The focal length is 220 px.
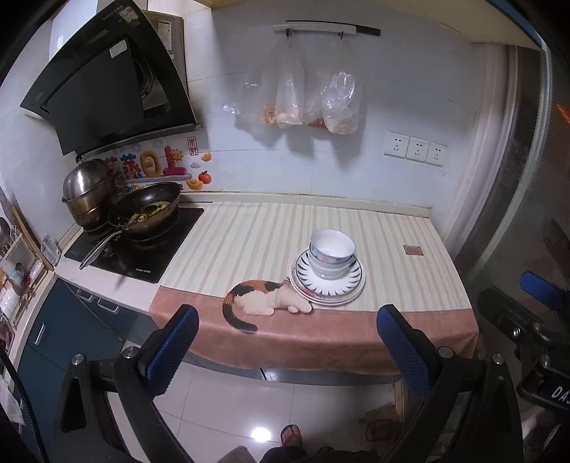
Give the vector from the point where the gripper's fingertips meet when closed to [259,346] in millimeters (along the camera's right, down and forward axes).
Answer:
(-69, 237, 388)

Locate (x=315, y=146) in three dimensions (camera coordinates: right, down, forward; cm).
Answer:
(10.2, -34.2, 73.3)

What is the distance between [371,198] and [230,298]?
0.663 metres

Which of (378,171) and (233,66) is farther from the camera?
(378,171)

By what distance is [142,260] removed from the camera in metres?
0.656

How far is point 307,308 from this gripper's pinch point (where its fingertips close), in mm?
440

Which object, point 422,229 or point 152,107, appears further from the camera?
point 422,229

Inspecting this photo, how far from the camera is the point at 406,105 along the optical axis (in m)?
0.565

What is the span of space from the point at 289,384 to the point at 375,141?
48.66 inches

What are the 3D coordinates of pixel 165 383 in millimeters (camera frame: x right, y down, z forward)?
(-53, 62, 70)

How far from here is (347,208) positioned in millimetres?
878

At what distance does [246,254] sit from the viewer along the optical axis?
689 millimetres

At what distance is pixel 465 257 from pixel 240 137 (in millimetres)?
1021

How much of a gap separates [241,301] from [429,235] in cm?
75.3

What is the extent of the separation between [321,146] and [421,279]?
0.570 m

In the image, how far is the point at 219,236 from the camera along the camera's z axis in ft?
2.481

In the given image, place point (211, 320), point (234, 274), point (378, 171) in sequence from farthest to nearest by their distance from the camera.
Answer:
point (378, 171)
point (234, 274)
point (211, 320)

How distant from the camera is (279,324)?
0.510 m

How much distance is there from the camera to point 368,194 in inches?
32.99

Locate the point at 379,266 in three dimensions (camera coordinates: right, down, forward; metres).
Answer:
(0.294, 0.079, 0.649)

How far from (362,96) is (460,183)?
500 millimetres

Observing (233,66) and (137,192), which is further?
(137,192)

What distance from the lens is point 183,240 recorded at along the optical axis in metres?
0.738

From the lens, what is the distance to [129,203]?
0.735 metres

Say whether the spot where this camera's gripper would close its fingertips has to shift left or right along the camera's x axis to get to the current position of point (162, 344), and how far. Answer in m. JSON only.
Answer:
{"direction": "left", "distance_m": 0.053}

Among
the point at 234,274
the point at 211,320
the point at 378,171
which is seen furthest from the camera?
the point at 378,171

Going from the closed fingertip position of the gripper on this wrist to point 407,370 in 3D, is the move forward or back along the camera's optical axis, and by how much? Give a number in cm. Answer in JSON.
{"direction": "back", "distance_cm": 5.7}
